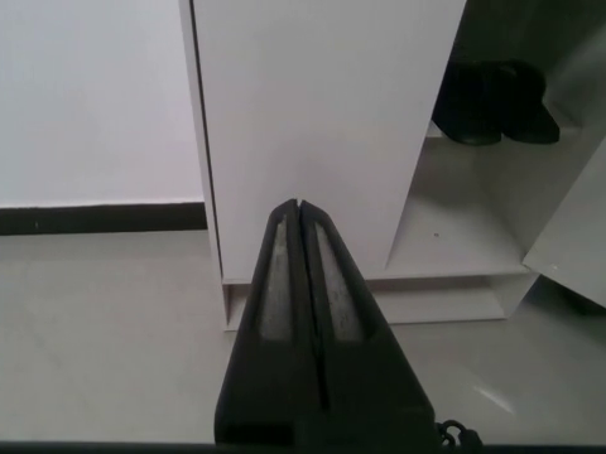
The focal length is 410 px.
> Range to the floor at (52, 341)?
26.3 inches
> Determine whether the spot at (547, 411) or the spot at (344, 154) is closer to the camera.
the spot at (344, 154)
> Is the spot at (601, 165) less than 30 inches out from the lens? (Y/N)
Y
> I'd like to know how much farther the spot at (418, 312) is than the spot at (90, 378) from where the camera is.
5.0 inches
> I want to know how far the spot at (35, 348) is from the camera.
25.8 inches
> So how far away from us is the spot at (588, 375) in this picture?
28.5 inches
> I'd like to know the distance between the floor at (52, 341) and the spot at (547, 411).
31.8 inches
